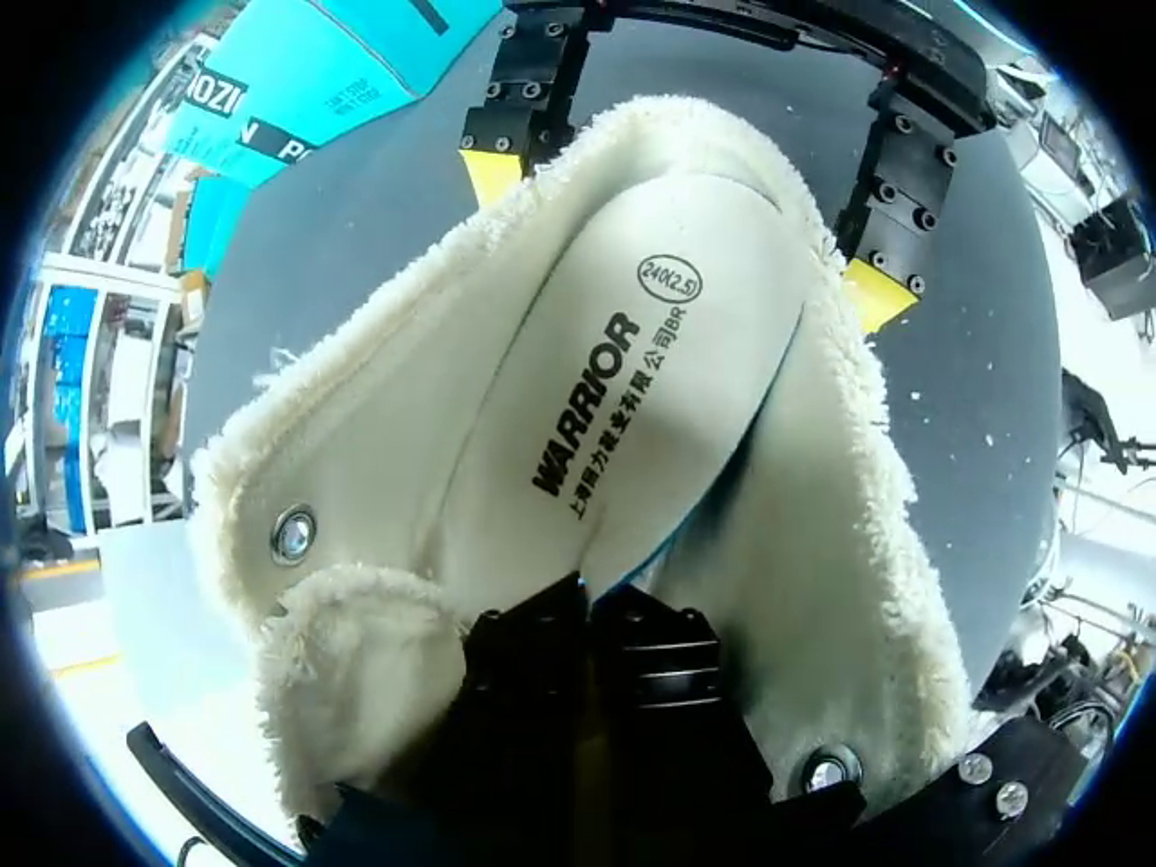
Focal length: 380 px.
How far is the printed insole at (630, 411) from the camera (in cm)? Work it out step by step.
True size ≈ 5.5 cm
Edge pixels: (509, 347), (724, 462)
Size in the image = √((724 − 509)² + (462 − 347)²) = 244 px
Depth = focal length × true size / size in the image = 380 × 5.5 / 244 = 8.6 cm
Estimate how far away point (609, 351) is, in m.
0.082
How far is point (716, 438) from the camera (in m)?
0.081
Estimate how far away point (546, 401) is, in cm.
8.5
